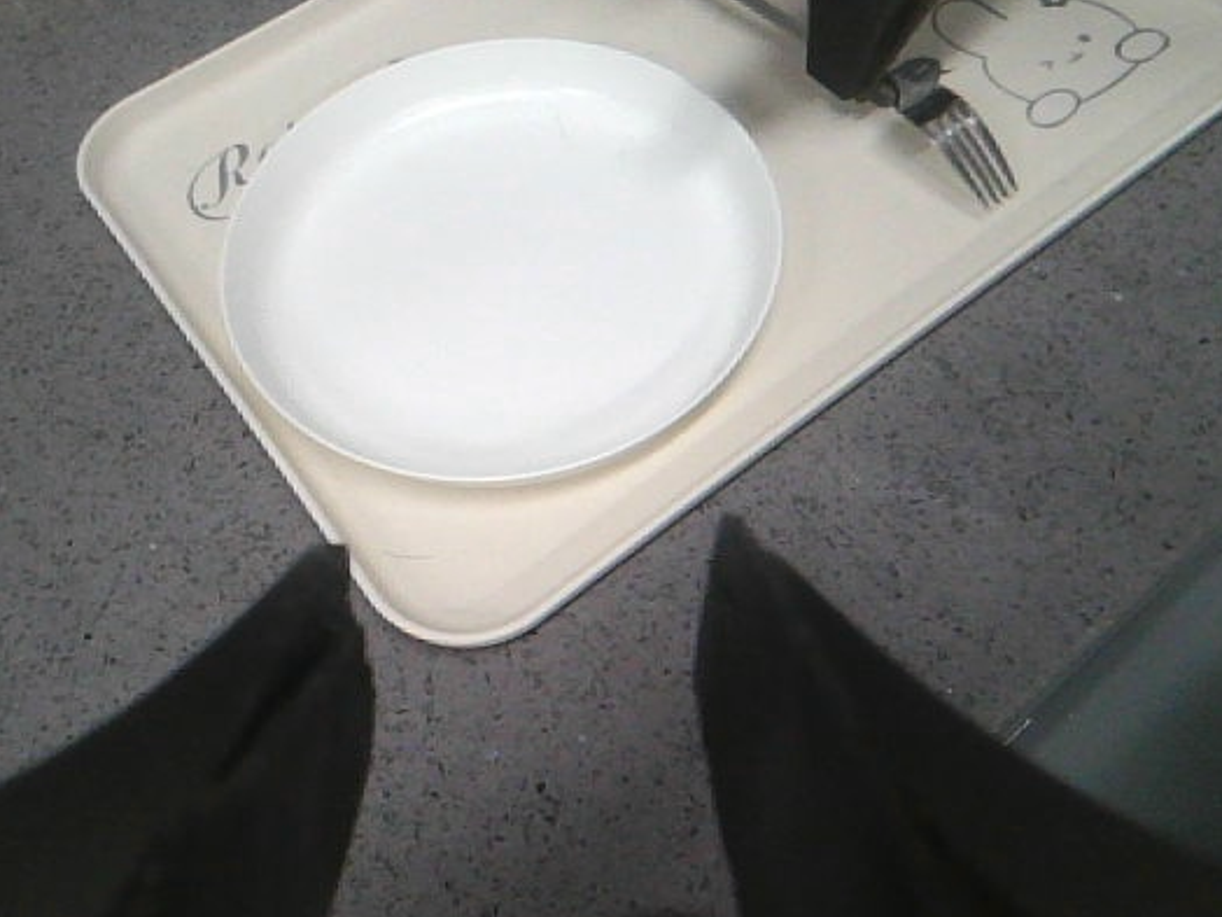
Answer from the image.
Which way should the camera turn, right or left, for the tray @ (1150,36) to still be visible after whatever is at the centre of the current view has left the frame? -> right
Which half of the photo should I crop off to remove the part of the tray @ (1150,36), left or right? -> right
